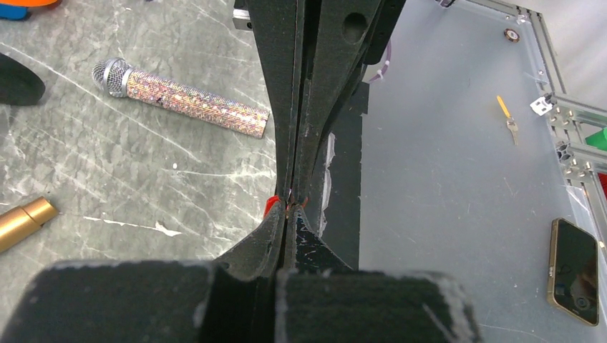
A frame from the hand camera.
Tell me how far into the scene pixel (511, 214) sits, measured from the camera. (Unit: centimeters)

Close to 48.5 cm.

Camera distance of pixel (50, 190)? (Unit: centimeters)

Close to 35.4 cm.

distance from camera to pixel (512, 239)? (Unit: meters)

About 0.466 m from the camera.

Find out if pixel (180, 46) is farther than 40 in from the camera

No

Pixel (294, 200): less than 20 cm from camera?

Yes

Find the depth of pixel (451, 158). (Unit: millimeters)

504 mm or so.

